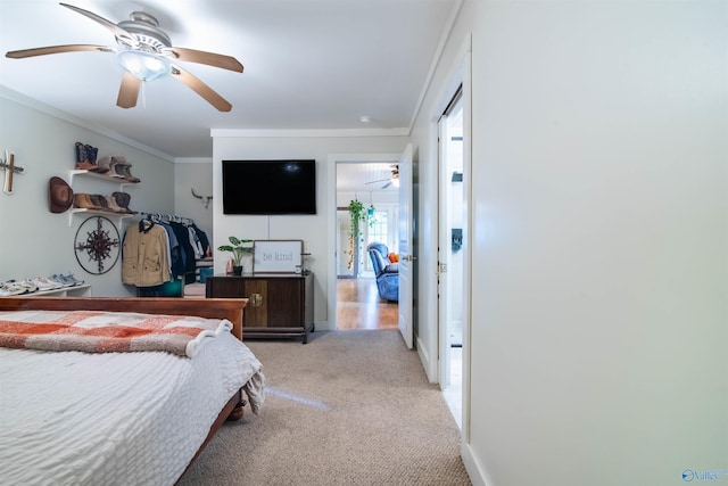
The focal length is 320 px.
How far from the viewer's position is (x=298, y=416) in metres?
2.01

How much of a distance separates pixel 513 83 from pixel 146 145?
4.86m

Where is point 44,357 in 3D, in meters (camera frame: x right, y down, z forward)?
(-1.27, 0.46, 1.27)

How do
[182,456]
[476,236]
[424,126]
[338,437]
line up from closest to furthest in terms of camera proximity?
[182,456] → [476,236] → [338,437] → [424,126]

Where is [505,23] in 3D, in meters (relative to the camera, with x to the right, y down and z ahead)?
(0.50, -0.77, 1.12)

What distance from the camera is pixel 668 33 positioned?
1.72 feet

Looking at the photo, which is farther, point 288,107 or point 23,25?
point 288,107

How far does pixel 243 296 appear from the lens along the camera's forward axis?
3.39m

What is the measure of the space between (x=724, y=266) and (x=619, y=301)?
193 mm

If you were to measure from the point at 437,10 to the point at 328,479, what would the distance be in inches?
98.2

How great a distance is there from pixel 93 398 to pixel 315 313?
2.96 m

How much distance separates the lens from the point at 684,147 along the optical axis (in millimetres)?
500

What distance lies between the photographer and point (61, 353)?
4.32 ft

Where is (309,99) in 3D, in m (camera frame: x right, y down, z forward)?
(-0.50, -1.34, 2.98)

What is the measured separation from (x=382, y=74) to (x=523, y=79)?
1.75 meters

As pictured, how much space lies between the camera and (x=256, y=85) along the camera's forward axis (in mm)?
2684

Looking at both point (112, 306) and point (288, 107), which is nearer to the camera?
point (112, 306)

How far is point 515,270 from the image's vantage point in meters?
1.06

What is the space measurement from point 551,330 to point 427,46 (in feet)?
6.59

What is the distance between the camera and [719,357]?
46 centimetres

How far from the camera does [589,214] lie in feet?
2.32

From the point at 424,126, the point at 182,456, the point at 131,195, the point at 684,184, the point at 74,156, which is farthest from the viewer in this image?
the point at 131,195
